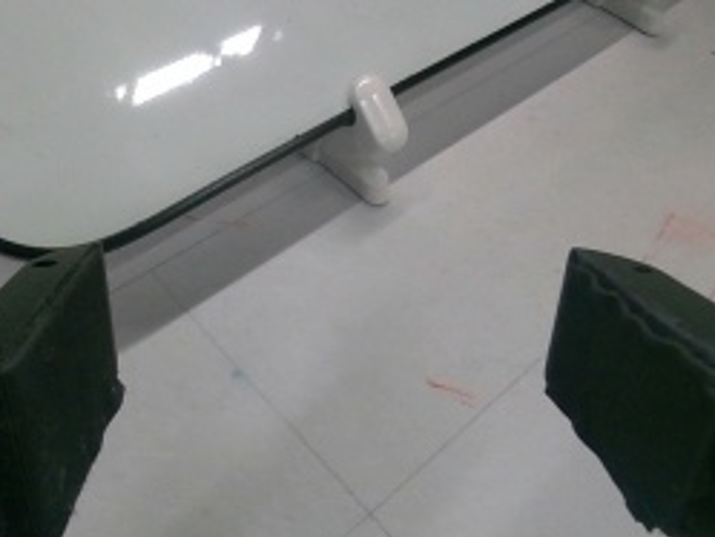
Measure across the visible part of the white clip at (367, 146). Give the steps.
Actual size ≈ 2.9 cm
Edges: (345, 179), (398, 103)
Apparent size = √((398 − 345)² + (179 − 103)²) = 93 px
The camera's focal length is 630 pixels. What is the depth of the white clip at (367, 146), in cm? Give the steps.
Distance from the camera = focal length × actual size / apparent size = 630 × 2.9 / 93 = 19.6 cm
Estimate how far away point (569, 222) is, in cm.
20.9
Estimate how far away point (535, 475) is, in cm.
15.9
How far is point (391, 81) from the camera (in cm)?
18.6
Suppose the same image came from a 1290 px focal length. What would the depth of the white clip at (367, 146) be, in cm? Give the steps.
Distance from the camera = focal length × actual size / apparent size = 1290 × 2.9 / 93 = 40.2 cm
